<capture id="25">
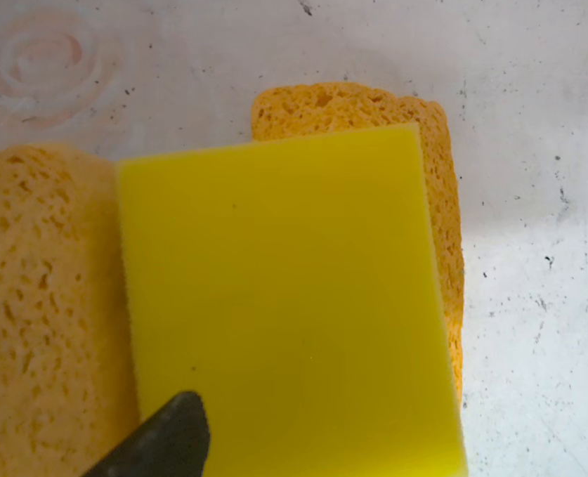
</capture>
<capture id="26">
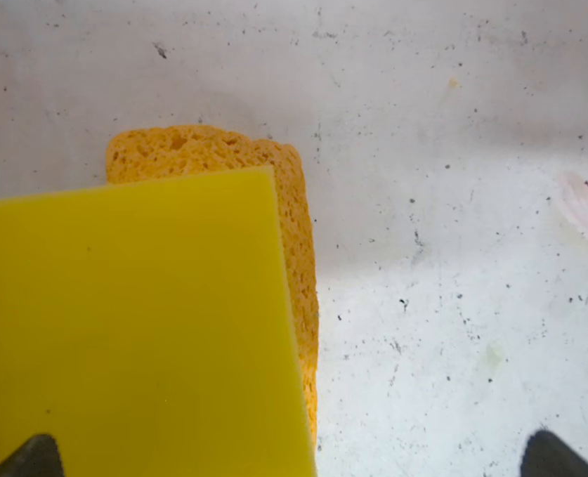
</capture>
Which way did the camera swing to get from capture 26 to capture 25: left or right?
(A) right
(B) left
B
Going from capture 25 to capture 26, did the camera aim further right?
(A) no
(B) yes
B
